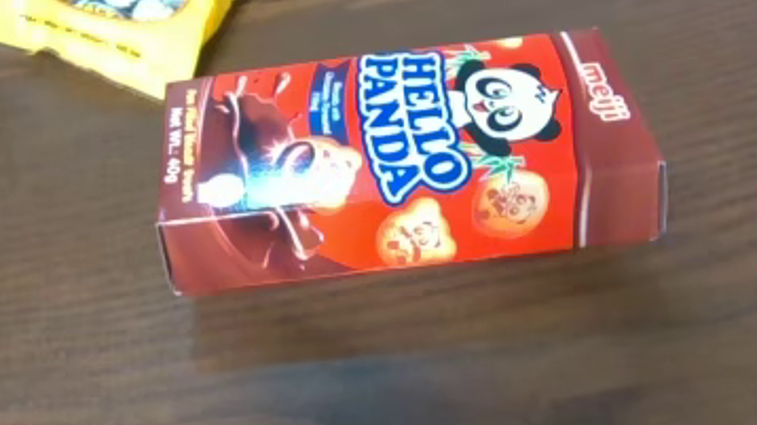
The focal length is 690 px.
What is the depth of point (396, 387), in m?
0.200
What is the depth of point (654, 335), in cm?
19.8
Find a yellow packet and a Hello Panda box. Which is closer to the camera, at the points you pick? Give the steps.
Yellow packet: at (117, 1), depth ~ 27.9 cm
Hello Panda box: at (455, 153), depth ~ 19.1 cm
Depths: 19.1 < 27.9
Answer: Hello Panda box
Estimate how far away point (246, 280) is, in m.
0.200
